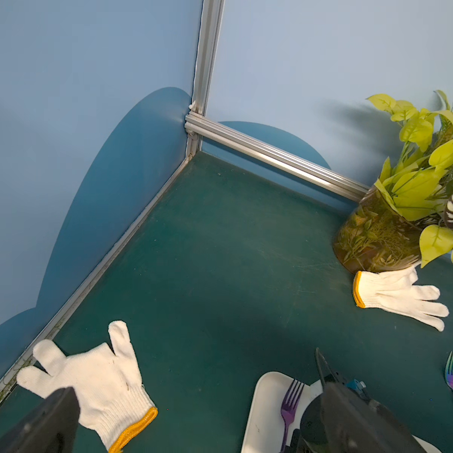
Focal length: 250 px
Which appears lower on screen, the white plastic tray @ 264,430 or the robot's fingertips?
The white plastic tray @ 264,430.

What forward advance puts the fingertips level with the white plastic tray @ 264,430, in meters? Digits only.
0.150

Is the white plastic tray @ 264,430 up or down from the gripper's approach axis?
down

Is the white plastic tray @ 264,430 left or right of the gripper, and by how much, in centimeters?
right by 9.2

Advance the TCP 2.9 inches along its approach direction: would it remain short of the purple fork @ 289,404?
Yes.

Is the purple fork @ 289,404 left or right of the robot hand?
right

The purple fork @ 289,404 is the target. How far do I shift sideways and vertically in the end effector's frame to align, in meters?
right by 0.134 / down by 0.285

